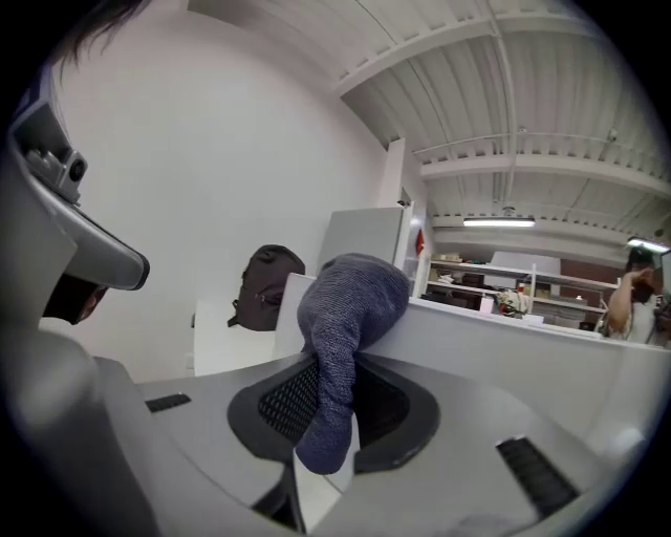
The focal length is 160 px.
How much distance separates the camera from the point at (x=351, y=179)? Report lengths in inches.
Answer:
51.0 in.
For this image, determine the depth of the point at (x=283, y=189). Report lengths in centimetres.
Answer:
Looks like 90.3 cm.
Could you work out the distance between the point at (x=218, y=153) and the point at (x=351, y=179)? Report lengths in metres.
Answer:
Just about 1.038 m.
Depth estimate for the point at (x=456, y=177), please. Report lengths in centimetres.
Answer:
Close to 189.0 cm.
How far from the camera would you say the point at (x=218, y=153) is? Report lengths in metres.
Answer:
0.611 m from the camera.
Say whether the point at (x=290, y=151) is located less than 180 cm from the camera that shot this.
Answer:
yep
